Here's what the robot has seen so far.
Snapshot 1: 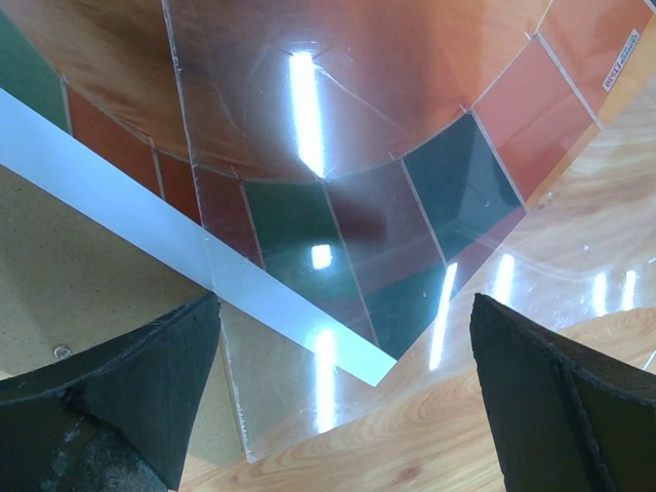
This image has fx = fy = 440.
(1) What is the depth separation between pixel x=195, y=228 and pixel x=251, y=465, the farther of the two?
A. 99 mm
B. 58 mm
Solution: B
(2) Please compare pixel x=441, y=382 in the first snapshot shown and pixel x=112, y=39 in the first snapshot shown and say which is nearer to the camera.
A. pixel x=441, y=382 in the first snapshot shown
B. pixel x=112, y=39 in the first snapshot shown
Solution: B
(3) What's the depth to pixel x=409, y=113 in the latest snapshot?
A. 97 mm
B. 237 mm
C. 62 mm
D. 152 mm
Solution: D
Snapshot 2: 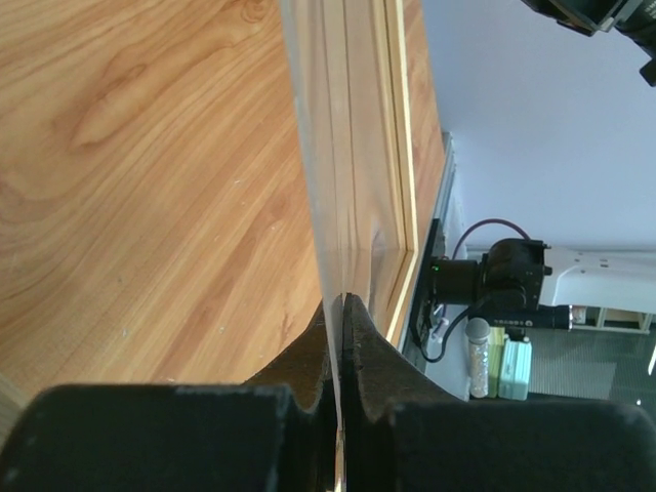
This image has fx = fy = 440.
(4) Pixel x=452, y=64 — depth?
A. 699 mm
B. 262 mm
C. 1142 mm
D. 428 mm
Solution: A
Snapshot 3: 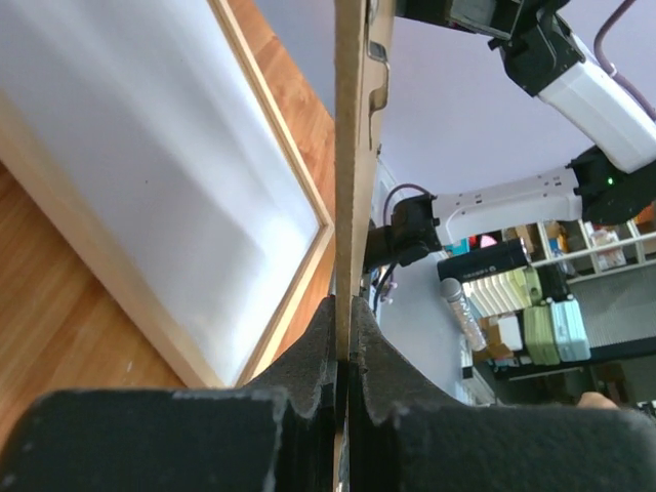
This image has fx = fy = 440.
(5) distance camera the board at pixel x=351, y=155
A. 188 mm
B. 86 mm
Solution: B
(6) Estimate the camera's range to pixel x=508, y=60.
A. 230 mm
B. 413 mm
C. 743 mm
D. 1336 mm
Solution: B
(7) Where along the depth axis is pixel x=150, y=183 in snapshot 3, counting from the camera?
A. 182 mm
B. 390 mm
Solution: B
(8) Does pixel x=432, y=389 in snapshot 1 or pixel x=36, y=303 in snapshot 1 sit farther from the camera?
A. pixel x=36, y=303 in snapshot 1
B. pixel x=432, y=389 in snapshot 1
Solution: B
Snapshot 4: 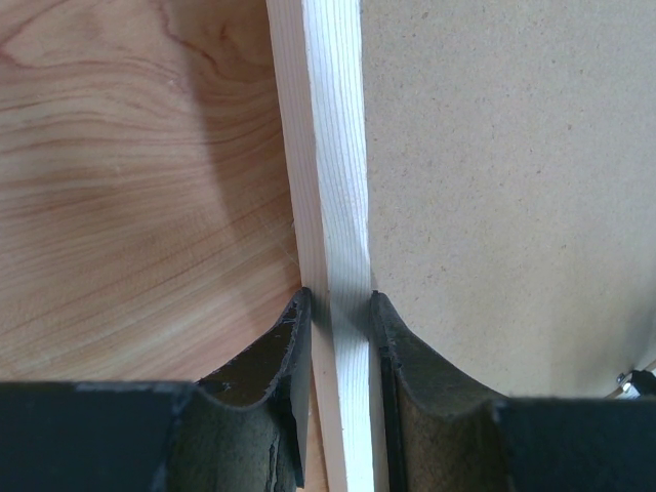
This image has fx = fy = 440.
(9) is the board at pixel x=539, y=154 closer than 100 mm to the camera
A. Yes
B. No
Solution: B
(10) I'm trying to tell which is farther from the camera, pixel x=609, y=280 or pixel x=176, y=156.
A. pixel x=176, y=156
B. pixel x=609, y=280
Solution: B
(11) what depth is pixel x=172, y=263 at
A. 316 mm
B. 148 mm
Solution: B
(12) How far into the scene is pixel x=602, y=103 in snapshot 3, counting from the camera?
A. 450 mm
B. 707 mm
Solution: A
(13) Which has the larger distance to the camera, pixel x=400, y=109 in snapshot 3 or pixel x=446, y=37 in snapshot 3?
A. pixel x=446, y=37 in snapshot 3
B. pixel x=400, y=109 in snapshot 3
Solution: B
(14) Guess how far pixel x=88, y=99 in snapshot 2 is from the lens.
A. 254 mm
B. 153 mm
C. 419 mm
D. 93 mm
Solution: B
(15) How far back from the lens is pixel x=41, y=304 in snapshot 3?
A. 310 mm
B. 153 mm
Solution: A
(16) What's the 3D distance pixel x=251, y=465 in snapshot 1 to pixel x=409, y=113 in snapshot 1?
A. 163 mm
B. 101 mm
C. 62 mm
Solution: A
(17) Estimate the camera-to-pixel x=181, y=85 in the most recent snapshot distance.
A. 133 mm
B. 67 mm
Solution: A
